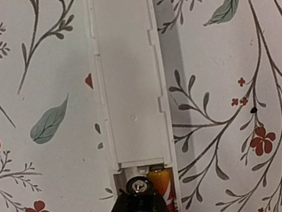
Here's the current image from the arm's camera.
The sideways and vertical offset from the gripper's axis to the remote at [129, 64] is 0.004 m to the left and 0.051 m up.
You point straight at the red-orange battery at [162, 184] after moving 0.009 m to the right and 0.007 m up.
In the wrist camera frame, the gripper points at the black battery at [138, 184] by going up.
